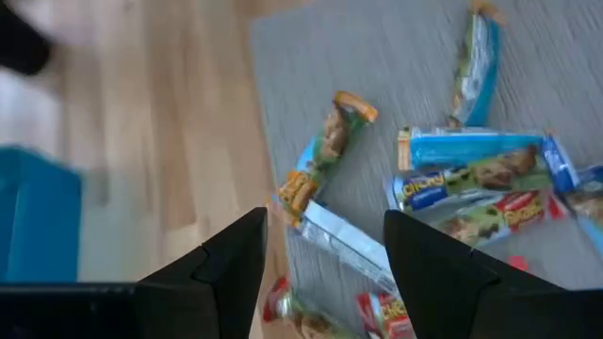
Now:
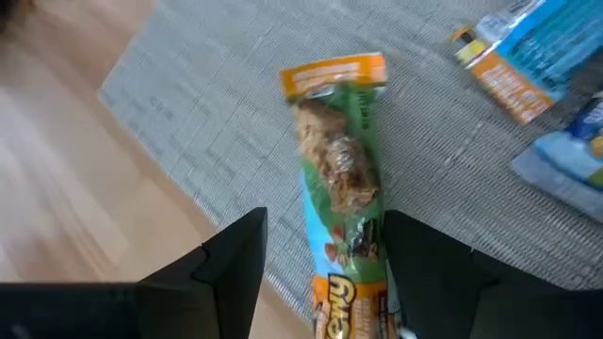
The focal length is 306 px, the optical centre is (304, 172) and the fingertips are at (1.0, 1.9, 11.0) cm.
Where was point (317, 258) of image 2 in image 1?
[301, 163]
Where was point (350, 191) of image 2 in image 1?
[330, 149]
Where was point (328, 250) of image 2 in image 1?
[307, 163]
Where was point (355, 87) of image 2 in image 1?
[360, 116]
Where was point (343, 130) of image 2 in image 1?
[344, 127]
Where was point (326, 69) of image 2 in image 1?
[356, 101]
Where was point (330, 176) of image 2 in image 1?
[327, 138]
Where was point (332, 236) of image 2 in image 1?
[312, 159]
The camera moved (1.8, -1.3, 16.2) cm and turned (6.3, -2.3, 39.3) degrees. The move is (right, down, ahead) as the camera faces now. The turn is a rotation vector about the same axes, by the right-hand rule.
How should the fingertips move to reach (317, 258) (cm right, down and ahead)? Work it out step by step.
In image 1: (301, 163)
Lens distortion: small
Corrected for the turn = (301, 163) rotated by (-6.3, 2.3, -39.3) degrees = (318, 194)
Shift in y = 194 - 258 = -64 px
Pixels from centre = 194 - 172 = 22 px
Depth = (focal length * move down - pixels from centre * move ahead) / shift = (306 * (-1.3) - 22 * 16.2) / (-64) = (-397.8 - 356.4) / (-64) = -754.2 / (-64) = 11.8 cm
Right of the camera = (x - centre x) * depth / focal length = (317 - 304) * 11.8 / 306 = 0.5 cm
Down from the camera = (y - centre y) * depth / focal length = (258 - 172) * 11.8 / 306 = 3.3 cm
From the fingertips = (right, down, depth) - fingertips = (0.5, 3.3, 11.8) - (1.0, 1.9, 11.0) = (-0.5, 1.4, 0.8) cm
Would the fingertips close on that exact spot? maybe
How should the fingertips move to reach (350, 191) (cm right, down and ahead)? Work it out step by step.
In image 1: (330, 149)
Lens distortion: small
Corrected for the turn = (330, 149) rotated by (-6.3, 2.3, -39.3) degrees = (332, 165)
Shift in y = 165 - 191 = -26 px
Pixels from centre = 165 - 172 = -7 px
Depth = (focal length * move down - pixels from centre * move ahead) / shift = (306 * (-1.3) - (-7) * 16.2) / (-26) = (-397.8 - (-113.4)) / (-26) = -284.4 / (-26) = 10.9 cm
Right of the camera = (x - centre x) * depth / focal length = (350 - 304) * 10.9 / 306 = 1.6 cm
Down from the camera = (y - centre y) * depth / focal length = (191 - 172) * 10.9 / 306 = 0.7 cm
From the fingertips = (right, down, depth) - fingertips = (1.6, 0.7, 10.9) - (1.0, 1.9, 11.0) = (0.6, -1.2, -0.1) cm
Would the fingertips close on that exact spot? maybe
